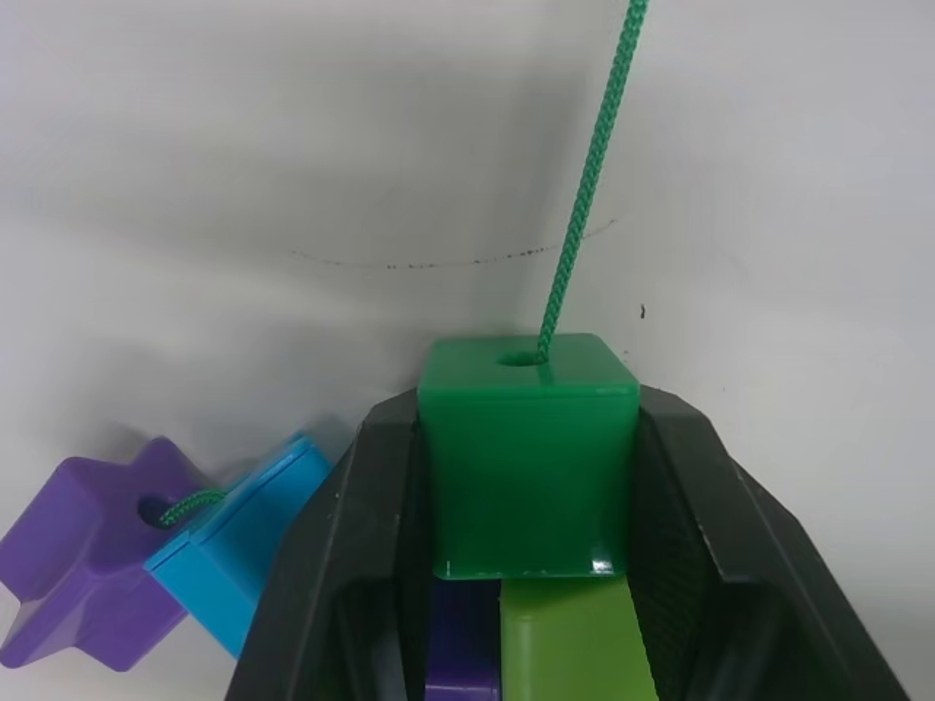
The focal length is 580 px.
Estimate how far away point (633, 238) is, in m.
0.094
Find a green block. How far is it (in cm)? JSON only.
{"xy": [531, 441], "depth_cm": 7.6}
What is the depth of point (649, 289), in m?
0.096
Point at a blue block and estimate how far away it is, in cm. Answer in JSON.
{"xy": [215, 565], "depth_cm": 8.7}
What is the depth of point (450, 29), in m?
0.084
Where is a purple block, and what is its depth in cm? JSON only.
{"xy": [102, 536], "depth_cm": 9.0}
